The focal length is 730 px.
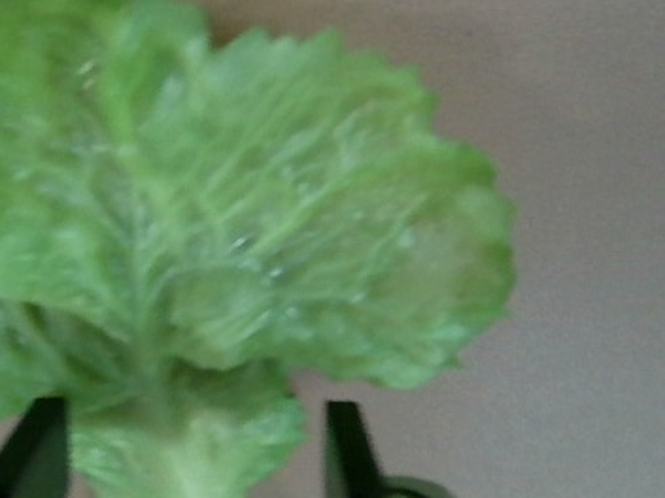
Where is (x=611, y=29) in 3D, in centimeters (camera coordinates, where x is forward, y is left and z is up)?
(13.6, -5.1, 4.0)

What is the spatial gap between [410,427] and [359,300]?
0.086 meters

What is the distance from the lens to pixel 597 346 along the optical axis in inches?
7.56

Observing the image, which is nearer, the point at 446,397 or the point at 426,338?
the point at 426,338

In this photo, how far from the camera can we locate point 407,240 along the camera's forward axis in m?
0.123

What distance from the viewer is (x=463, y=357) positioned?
0.186 metres

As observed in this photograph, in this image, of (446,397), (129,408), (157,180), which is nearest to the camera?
(157,180)

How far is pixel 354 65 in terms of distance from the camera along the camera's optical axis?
115mm

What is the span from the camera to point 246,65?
0.110m

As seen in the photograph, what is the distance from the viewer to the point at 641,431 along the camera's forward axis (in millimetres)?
218

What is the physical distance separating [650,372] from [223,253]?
0.133 metres

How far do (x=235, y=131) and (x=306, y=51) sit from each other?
0.017m

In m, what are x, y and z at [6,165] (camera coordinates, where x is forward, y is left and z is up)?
(0.107, 0.050, 0.013)

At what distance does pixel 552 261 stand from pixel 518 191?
0.023m

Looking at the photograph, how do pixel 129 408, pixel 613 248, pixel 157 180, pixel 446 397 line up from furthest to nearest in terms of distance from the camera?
pixel 446 397 → pixel 613 248 → pixel 129 408 → pixel 157 180

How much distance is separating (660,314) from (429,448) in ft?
0.224

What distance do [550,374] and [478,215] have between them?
0.087 m

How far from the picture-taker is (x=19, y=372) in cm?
12.9

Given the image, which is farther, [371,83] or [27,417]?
[27,417]

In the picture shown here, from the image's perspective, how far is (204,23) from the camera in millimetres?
109

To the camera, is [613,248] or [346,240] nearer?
[346,240]

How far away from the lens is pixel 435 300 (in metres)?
0.126

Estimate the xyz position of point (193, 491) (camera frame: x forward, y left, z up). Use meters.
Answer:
(0.141, 0.026, -0.046)
